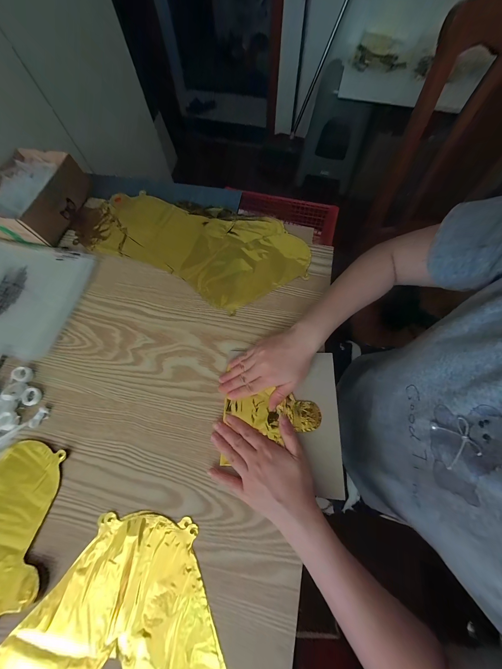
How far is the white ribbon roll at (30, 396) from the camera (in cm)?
33.6
